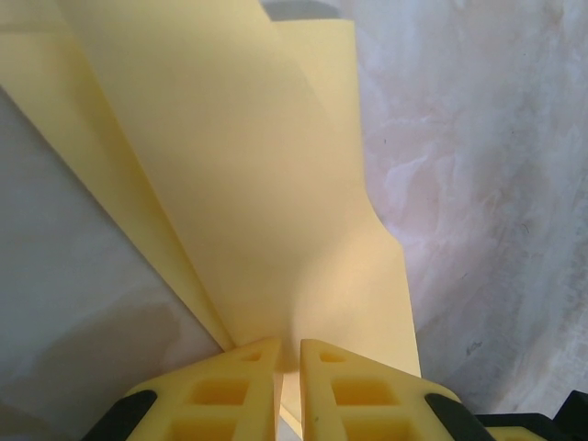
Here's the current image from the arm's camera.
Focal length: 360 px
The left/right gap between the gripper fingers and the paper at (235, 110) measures 11 millimetres to the left.
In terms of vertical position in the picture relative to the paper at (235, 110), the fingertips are further down.
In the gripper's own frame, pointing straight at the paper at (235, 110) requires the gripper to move up.
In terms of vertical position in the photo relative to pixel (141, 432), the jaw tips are further up.
